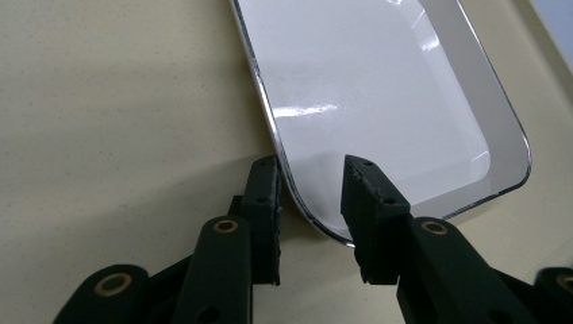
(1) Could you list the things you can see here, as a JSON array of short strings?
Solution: ["white tray with a dark rim", "black gripper fingers", "beige speckled surface"]
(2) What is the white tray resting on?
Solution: A beige speckled surface
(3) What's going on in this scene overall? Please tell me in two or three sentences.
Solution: A black two-fingered gripper is positioned at the edge of a shallow white tray with a dark rim. One finger is outside the tray and the other is over its inside, with the tray's wall between them. The tray rests on a beige, speckled surface.
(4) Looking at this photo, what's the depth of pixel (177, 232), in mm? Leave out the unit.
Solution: 101
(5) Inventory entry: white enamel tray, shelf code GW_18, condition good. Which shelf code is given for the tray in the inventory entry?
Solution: GW_18
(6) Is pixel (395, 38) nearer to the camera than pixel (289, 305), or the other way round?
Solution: pixel (289, 305)
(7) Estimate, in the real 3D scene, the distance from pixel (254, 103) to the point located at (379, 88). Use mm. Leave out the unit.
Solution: 75
